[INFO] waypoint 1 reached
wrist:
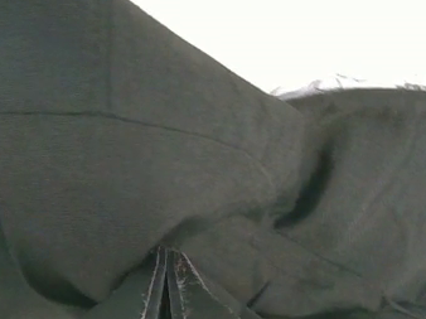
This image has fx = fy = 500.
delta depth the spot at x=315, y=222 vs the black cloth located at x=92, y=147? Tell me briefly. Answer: It's 5 centimetres farther away.
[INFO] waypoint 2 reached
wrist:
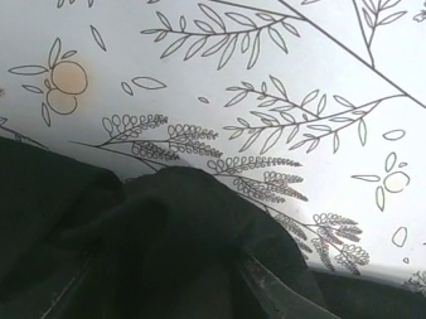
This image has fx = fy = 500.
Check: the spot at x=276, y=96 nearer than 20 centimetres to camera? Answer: yes
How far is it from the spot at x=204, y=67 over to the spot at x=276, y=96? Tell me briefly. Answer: That's roughly 2 centimetres.
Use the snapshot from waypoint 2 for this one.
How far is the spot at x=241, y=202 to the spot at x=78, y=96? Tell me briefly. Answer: Roughly 6 centimetres.
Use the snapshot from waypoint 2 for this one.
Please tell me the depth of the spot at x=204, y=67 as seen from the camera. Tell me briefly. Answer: Somewhere near 14 centimetres.
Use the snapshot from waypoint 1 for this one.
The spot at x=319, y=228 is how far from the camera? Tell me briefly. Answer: It's 20 centimetres away.
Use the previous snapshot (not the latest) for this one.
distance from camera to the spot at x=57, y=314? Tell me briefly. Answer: 17 centimetres, roughly.
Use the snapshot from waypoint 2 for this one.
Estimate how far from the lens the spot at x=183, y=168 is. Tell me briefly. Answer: It's roughly 15 centimetres from the lens.
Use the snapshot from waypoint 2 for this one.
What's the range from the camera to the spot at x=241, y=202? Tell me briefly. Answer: The camera is 16 centimetres from the spot at x=241, y=202.
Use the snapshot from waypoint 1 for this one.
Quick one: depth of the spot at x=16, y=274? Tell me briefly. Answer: It's about 16 centimetres away.
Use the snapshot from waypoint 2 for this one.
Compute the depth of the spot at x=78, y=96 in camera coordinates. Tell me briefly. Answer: About 14 centimetres.
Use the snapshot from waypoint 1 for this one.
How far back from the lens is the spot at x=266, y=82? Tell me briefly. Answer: Approximately 17 centimetres.
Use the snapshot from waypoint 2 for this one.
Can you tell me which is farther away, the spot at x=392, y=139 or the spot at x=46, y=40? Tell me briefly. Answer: The spot at x=392, y=139 is the more distant one.
